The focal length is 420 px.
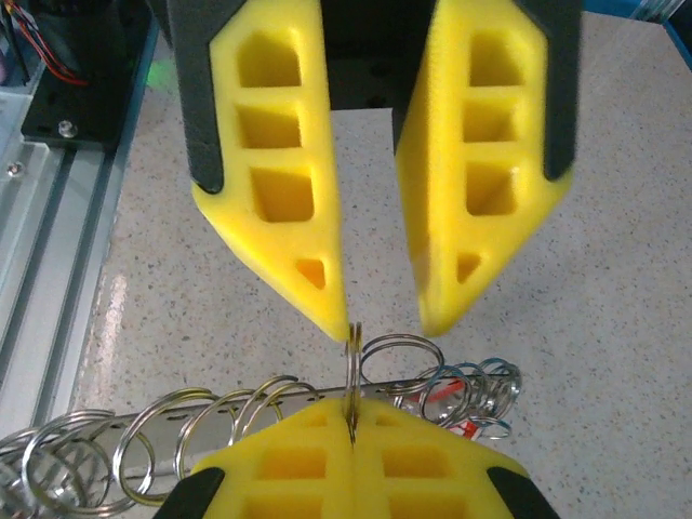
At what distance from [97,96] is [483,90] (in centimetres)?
38.9

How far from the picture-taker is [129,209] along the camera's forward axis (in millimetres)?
330

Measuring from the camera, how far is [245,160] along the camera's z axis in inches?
2.92

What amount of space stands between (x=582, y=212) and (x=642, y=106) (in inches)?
9.10

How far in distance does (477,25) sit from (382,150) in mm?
344

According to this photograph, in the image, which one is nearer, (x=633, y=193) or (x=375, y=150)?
(x=375, y=150)

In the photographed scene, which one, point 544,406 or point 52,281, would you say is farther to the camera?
point 544,406

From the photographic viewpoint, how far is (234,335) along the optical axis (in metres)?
0.301

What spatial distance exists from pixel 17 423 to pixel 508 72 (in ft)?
1.029

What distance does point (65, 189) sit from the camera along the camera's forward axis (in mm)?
327

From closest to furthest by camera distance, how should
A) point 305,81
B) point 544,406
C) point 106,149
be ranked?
point 305,81 < point 544,406 < point 106,149

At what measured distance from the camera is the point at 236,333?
302 mm

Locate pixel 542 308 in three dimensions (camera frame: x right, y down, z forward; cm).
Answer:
(16.7, 3.9, 36.2)

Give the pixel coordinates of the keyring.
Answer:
(353, 373)

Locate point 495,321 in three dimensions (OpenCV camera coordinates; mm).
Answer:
(122, 48, 347)

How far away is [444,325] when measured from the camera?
8.2 centimetres

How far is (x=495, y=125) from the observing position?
0.081 m

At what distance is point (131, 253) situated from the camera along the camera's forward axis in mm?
314
